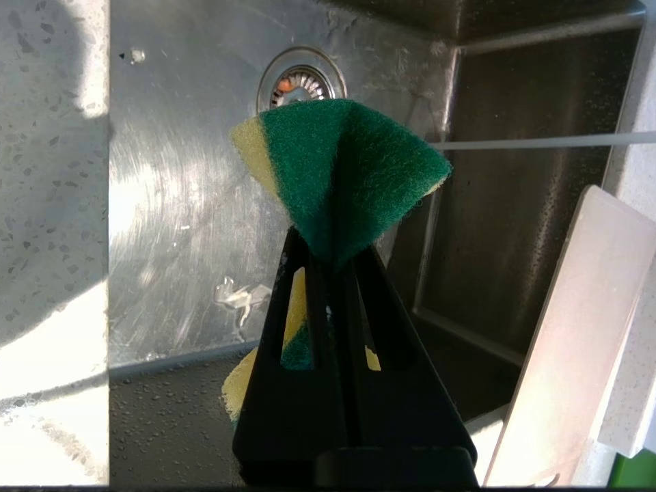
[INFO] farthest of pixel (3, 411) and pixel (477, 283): Pixel (477, 283)
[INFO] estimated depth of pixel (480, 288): 59.0 cm
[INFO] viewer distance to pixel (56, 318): 15.9 cm
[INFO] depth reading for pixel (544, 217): 52.7 cm
